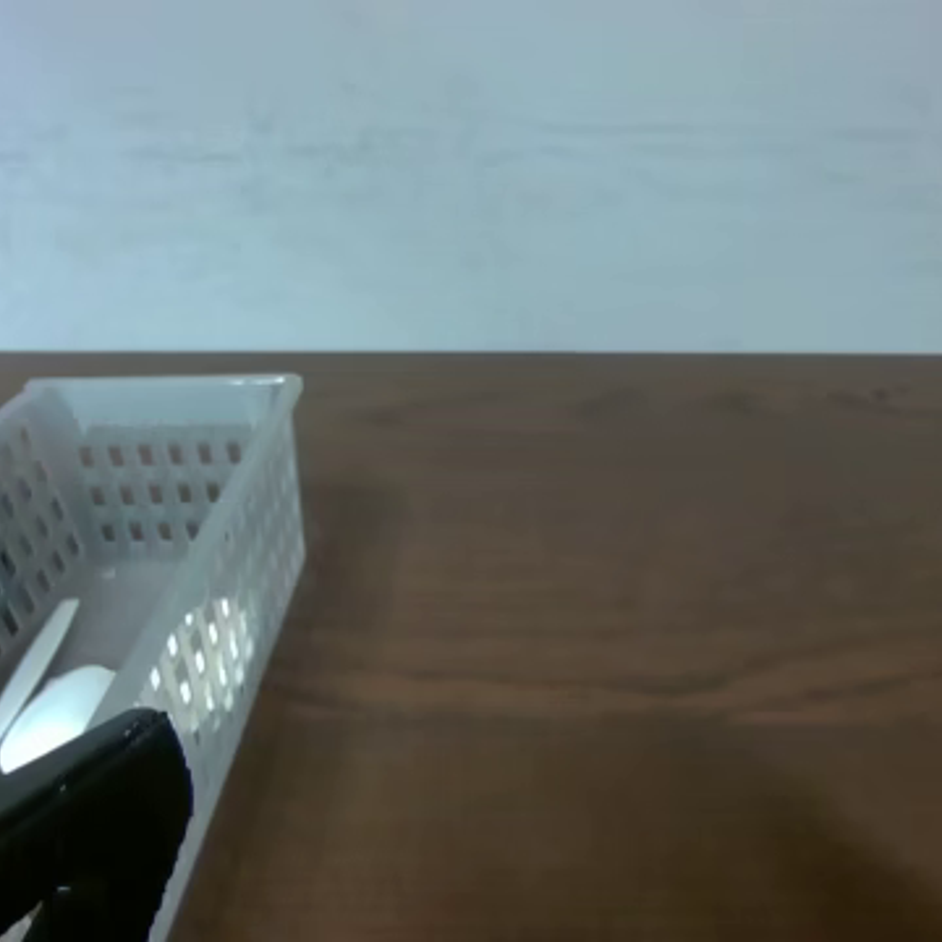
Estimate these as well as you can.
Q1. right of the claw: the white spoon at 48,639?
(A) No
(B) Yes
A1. A

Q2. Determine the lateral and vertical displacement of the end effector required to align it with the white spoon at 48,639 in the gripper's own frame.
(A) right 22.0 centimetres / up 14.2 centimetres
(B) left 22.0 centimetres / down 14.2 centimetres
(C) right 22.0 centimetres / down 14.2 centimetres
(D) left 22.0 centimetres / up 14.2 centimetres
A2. B

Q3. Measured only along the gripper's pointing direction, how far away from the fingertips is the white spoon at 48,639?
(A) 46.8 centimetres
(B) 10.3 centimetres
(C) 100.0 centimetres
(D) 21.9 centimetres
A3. D

